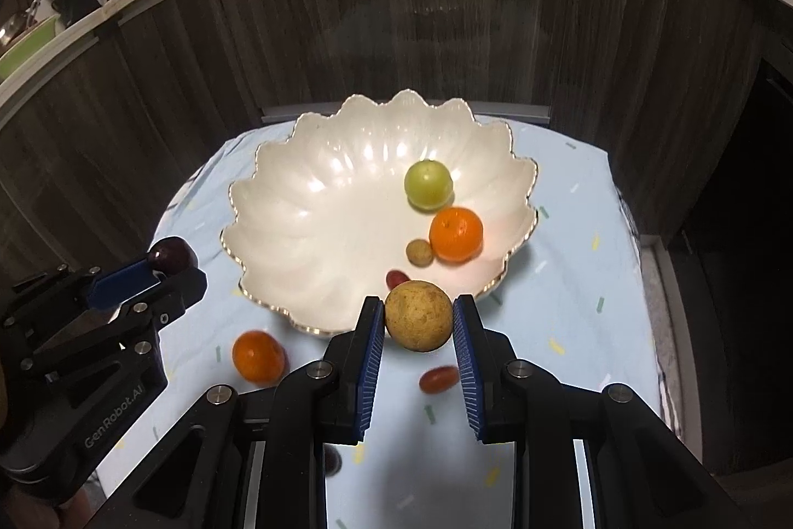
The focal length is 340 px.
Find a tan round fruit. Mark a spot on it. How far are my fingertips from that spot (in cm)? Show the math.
Where the fingertips would meet: pixel (420, 310), depth ≈ 12.9 cm
Tan round fruit: pixel (418, 316), depth ≈ 11.0 cm
Forward = object depth - fingertip depth = 11.0 - 12.9 = -1.9 cm
Right of the fingertips ≈ -0.1 cm
Down from the fingertips ≈ -0.3 cm
Straight-line distance = sqrt(forward^2 + right^2 + down^2) = sqrt((-1.9)^2 + (-0.1)^2 + (-0.3)^2) = 1.9 cm
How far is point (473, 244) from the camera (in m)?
0.274
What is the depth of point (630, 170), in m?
0.614
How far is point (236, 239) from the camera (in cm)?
26.6
